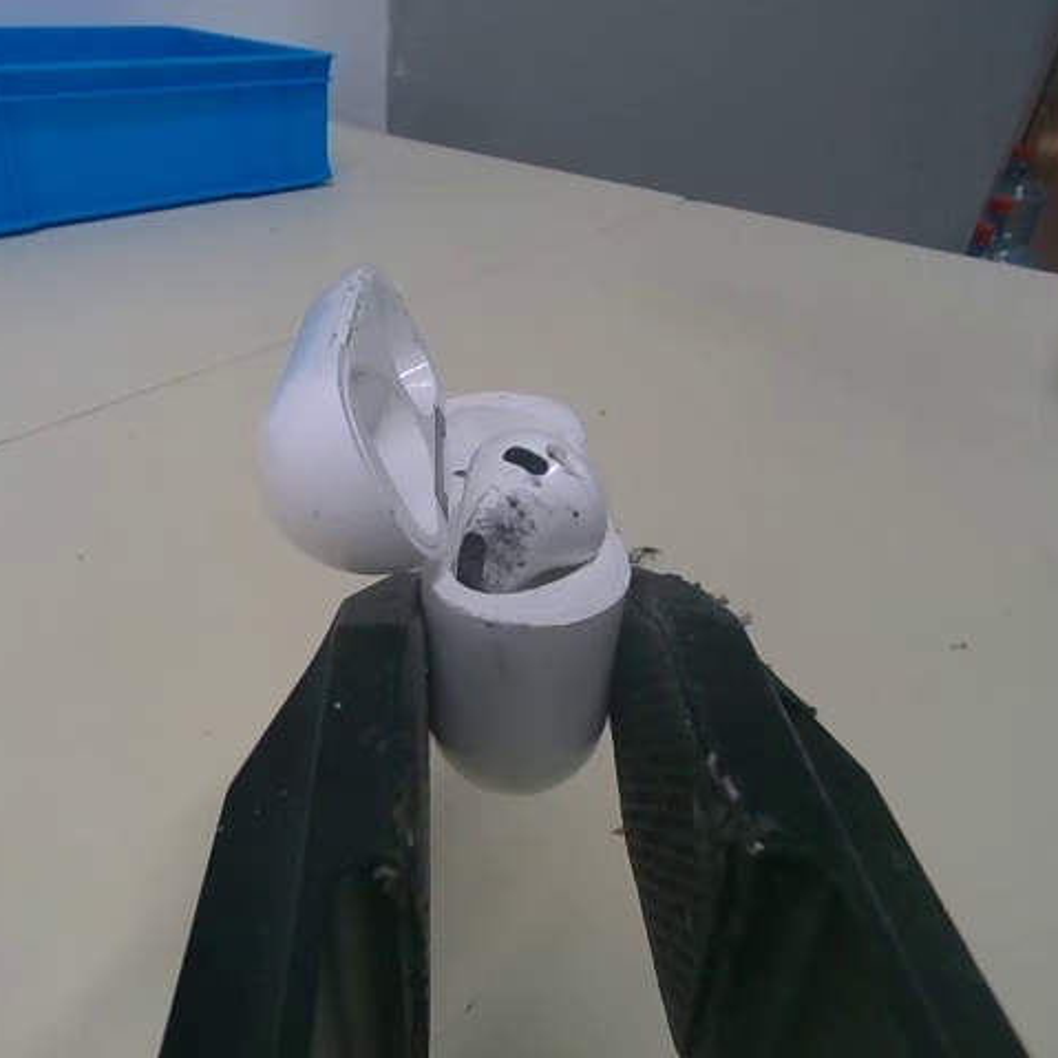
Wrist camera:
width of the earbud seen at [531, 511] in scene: 0.5 inches.
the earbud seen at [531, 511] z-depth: 3.0 inches.
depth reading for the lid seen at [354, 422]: 3.0 inches.
